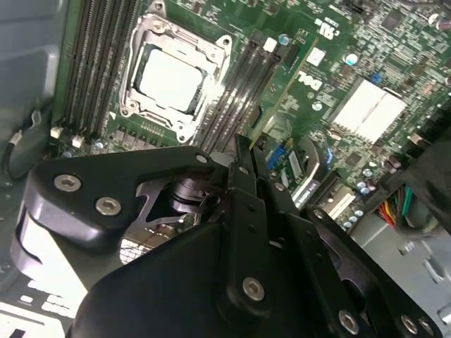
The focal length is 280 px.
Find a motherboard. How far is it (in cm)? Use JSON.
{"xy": [331, 84], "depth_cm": 22.9}
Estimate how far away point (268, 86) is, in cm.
23.1
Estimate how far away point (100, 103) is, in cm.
24.7
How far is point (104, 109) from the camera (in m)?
0.25
